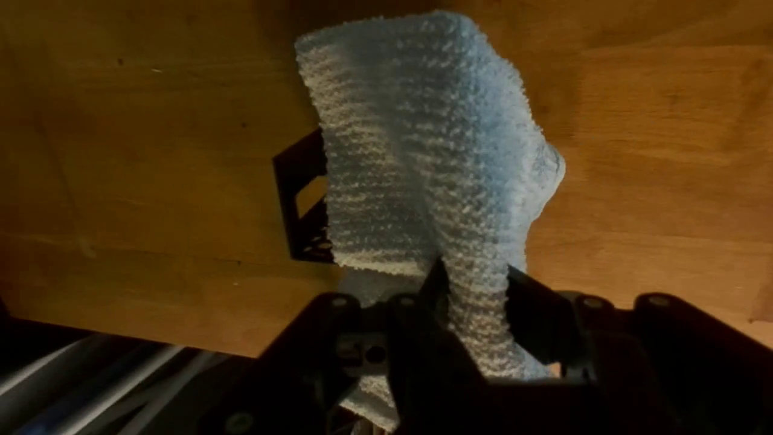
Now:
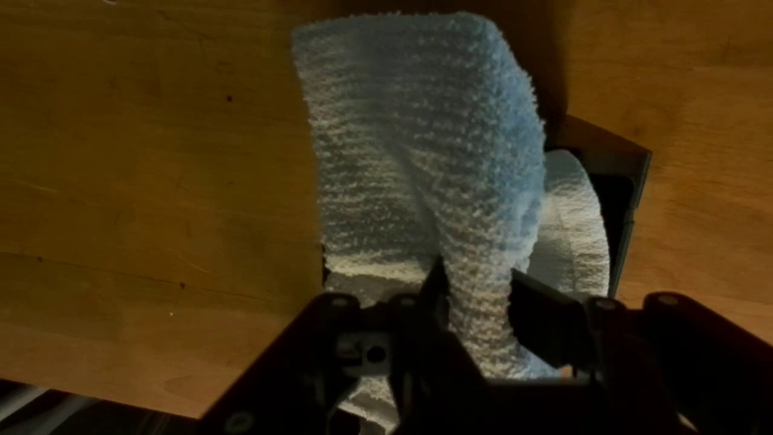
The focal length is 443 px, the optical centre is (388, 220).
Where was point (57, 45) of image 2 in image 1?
[130, 104]
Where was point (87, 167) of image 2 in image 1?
[163, 184]
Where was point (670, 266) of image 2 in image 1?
[599, 213]
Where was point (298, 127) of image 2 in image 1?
[293, 139]
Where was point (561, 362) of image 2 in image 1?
on the gripper
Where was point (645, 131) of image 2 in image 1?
[552, 107]
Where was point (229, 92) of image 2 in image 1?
[243, 120]
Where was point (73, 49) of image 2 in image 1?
[140, 105]
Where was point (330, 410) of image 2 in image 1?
on the gripper
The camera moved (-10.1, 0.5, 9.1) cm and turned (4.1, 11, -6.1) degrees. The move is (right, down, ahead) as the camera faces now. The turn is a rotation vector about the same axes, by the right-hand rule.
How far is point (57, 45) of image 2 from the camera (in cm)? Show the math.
Match in image 1: (130, 104)
Lens distortion: small
With the camera's turn undone = (130, 104) rotated by (-4.1, -11, 6.1) degrees = (22, 89)
Disparity in y = 89 - 45 = 44 px
Pixels from centre = 89 - 220 = -131 px
Depth = (focal length * move down - pixels from centre * move ahead) / disparity = (443 * 0.5 - (-131) * 9.1) / 44 = (221.5 - (-1192.1)) / 44 = 1413.6 / 44 = 32.1 cm
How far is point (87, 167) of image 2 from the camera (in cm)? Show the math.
Match in image 1: (163, 184)
Lens distortion: small
With the camera's turn undone = (163, 184) rotated by (-4.1, -11, 6.1) degrees = (49, 182)
Disparity in x = 49 - 87 = -38 px
Pixels from centre = 49 - 388 = -339 px
Depth = (focal length * move right - pixels from centre * move ahead) / disparity = (443 * (-10.1) - (-339) * 9.1) / (-38) = (-4474.3 - (-3084.9)) / (-38) = -1389.4 / (-38) = 36.6 cm
